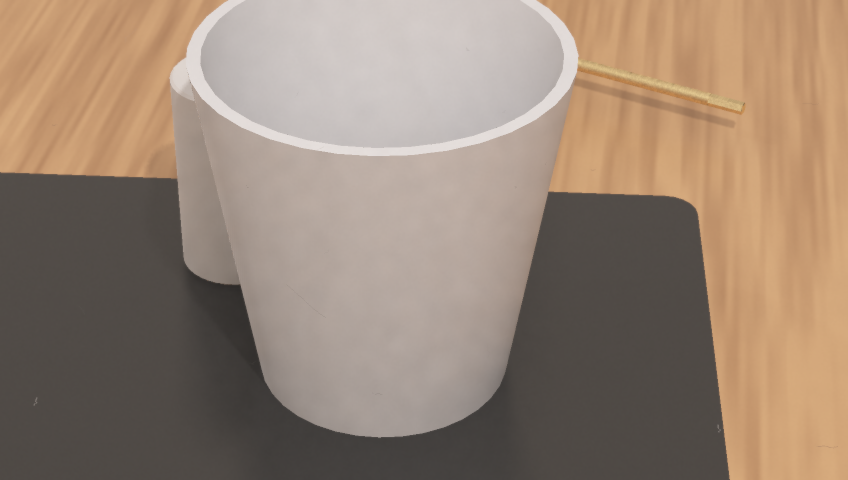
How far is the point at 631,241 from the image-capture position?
490 millimetres

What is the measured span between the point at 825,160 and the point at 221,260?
17.2cm

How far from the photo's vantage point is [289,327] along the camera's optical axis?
1.347 feet

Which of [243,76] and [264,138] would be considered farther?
[243,76]

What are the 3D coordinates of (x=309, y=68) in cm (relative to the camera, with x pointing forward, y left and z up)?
(43.9, 2.7, 4.0)

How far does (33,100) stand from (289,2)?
0.14 meters

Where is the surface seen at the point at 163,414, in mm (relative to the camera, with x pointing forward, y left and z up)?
(431, 59, -40)

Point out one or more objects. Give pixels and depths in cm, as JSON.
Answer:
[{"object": "cup", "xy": [382, 233], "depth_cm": 38.3}]

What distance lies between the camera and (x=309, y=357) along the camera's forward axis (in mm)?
414

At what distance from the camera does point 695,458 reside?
421 mm

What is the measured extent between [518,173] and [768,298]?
11.0 cm

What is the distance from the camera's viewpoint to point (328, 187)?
0.38 metres

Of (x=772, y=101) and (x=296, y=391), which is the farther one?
(x=772, y=101)

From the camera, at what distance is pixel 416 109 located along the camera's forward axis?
44.8 centimetres

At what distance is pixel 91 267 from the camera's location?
0.48 meters

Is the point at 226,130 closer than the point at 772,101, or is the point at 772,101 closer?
the point at 226,130

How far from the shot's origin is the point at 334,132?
1.473 feet

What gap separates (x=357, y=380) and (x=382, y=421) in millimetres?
14
